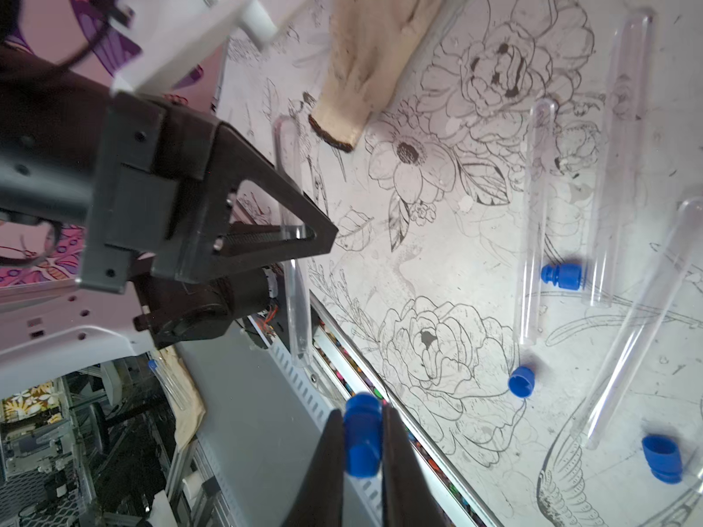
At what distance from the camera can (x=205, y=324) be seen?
1.064 ft

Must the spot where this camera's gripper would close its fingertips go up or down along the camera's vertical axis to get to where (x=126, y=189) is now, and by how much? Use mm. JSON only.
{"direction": "up", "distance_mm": 71}

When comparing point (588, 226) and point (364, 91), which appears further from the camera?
point (364, 91)

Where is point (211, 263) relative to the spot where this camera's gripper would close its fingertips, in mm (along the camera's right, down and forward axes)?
(-68, -49, 43)

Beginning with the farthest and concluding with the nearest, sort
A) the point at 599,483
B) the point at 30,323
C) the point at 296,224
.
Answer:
the point at 30,323, the point at 599,483, the point at 296,224

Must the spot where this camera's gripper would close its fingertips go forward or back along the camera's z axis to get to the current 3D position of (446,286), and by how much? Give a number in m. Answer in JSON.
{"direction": "forward", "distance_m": 0.150}

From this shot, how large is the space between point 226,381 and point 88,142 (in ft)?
1.665

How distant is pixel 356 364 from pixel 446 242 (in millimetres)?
164

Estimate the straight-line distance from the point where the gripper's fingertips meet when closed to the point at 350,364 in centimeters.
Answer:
24.4

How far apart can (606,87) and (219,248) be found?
229 millimetres

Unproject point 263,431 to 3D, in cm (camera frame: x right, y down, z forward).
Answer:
(-13.5, 24.4, 47.3)

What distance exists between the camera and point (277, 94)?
1.164 feet

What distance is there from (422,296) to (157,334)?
0.821 feet

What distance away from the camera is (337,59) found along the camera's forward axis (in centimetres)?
27.6

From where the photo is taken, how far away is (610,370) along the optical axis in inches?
7.14

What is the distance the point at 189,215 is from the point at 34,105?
0.177ft

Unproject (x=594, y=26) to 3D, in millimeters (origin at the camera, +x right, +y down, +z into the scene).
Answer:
(142, -129, 164)

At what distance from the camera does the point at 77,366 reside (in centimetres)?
25.9

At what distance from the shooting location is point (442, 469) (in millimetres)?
273

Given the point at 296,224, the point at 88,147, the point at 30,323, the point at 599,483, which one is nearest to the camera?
the point at 88,147

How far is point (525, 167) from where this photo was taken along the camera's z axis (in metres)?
0.198

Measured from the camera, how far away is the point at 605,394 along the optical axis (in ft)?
0.606

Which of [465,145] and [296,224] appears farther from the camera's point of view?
[465,145]

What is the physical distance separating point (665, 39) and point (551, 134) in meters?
0.062

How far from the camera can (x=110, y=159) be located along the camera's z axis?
0.092 m

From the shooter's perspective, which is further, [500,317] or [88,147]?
[500,317]

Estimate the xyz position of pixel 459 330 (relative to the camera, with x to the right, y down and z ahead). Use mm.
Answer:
(90, 52, 244)
